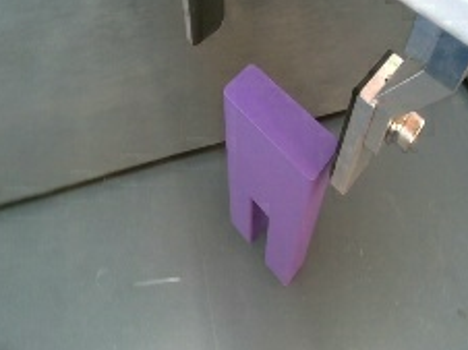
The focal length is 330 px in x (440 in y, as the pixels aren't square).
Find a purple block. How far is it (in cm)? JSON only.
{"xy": [278, 158], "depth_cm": 14.1}
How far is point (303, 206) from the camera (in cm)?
14.4
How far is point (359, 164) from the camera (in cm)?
12.8
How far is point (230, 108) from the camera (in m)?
0.151
